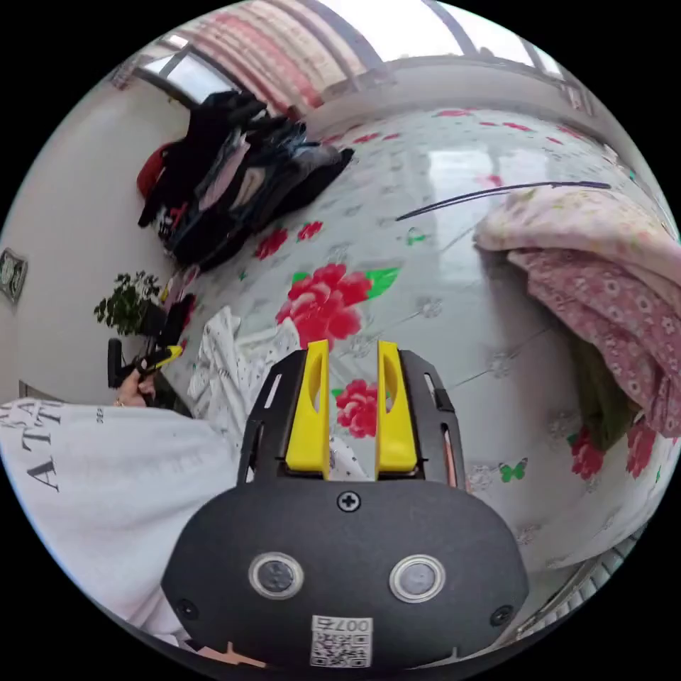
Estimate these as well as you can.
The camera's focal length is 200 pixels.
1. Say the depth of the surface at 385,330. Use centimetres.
Around 26.8 centimetres.
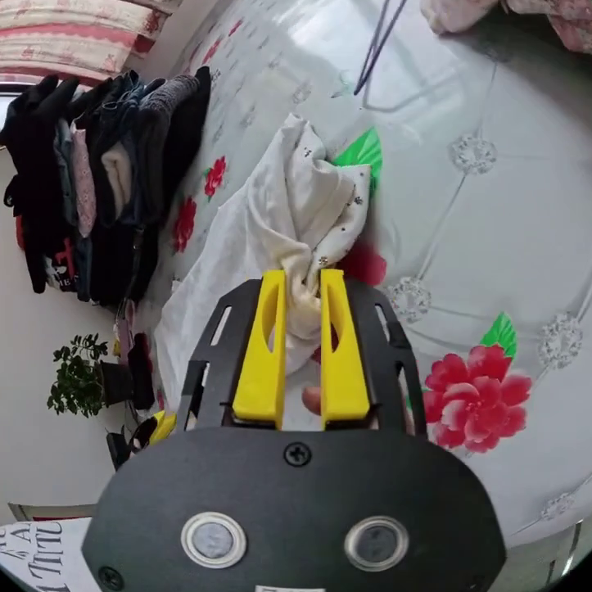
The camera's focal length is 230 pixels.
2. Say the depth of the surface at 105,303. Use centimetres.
Around 64.6 centimetres.
